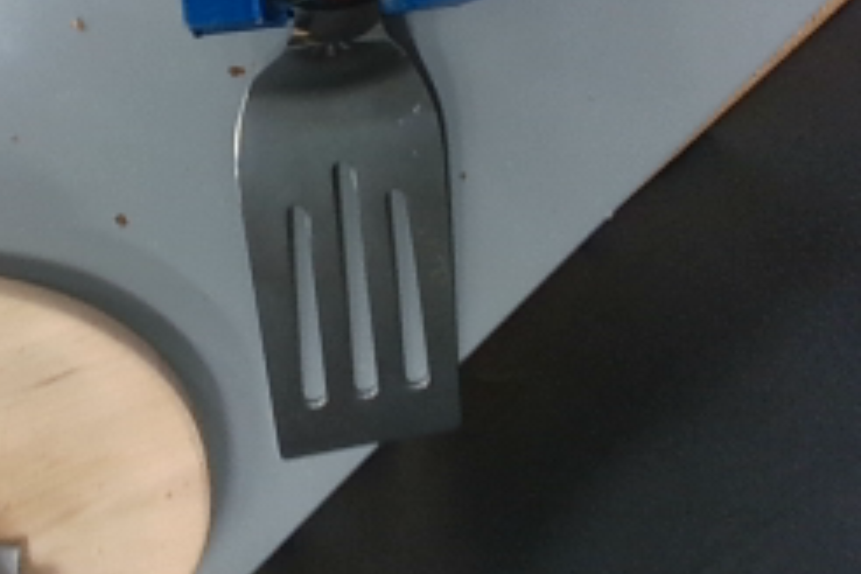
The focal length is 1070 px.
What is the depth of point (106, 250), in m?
0.22
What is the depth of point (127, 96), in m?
0.21
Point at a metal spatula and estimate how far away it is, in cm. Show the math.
Location: (341, 127)
Opposite edges: (245, 110), (434, 99)
Size in pixels = sqrt((434 - 245)**2 + (110 - 99)**2) = 189 px
Real size ~ 3.7 cm
Depth = focal length * real size / size in pixels = 1070 * 3.7 / 189 = 20.9 cm
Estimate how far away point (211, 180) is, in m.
0.22
